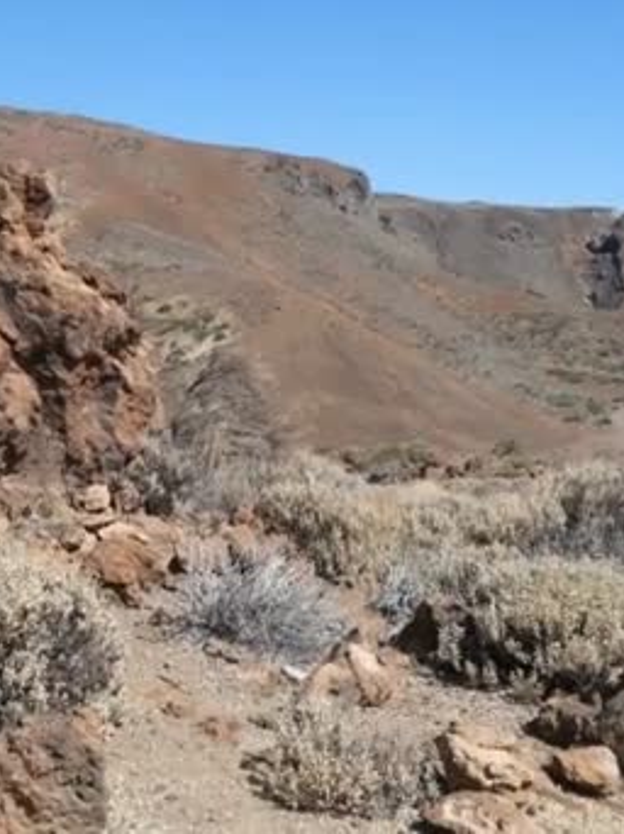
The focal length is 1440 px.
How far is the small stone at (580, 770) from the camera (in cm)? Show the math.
Opposite edges: (548, 770), (621, 771)
Physical span ≈ 26.9 cm
Span in pixels = √((621 − 548)² + (771 − 770)²) = 73 px
Depth = focal length × physical span / span in pixels = 1440 × 26.9 / 73 = 530.6 cm
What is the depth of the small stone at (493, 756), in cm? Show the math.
Opposite edges: (440, 761), (537, 767)
Physical span ≈ 35.7 cm
Span in pixels = √((537 − 440)² + (767 − 761)²) = 97 px
Depth = focal length × physical span / span in pixels = 1440 × 35.7 / 97 = 530.0 cm
